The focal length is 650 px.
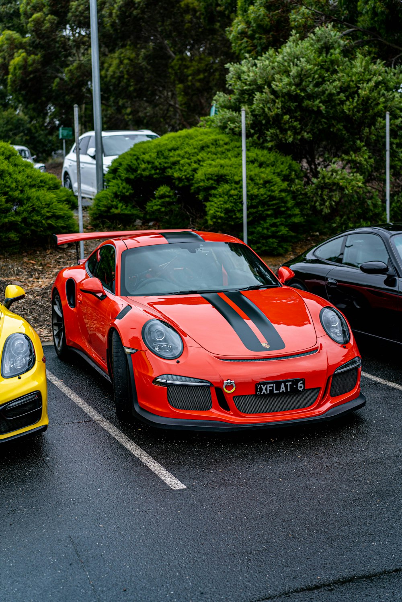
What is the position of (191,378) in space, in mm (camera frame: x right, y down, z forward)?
(-65, 530, 4438)

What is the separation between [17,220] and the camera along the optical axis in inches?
406

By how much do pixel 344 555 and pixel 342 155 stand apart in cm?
1014

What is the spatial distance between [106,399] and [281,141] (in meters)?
7.96

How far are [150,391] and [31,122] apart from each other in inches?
1728

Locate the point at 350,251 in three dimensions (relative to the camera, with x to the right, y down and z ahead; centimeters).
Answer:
(165, -55, 715)

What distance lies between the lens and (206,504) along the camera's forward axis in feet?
12.3

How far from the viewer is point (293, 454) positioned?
14.5ft

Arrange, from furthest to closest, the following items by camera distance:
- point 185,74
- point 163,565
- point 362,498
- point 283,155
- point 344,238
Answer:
1. point 185,74
2. point 283,155
3. point 344,238
4. point 362,498
5. point 163,565

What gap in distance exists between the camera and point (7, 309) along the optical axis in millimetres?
5277

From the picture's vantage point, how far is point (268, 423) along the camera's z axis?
4398 mm

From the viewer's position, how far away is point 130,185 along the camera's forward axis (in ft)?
39.5

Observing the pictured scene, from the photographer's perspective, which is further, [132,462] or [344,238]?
[344,238]

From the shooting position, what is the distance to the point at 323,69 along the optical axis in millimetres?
12297

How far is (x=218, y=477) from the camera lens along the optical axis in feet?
13.4

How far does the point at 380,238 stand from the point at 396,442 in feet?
8.95

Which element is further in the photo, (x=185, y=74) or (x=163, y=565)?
(x=185, y=74)

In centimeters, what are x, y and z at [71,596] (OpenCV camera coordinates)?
(-57, 132, 288)

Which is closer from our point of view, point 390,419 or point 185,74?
point 390,419

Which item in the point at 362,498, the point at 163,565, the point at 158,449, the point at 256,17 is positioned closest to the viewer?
the point at 163,565

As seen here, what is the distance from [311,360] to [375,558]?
65.5 inches

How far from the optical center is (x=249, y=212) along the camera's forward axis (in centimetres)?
1098

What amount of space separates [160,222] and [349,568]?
31.3ft
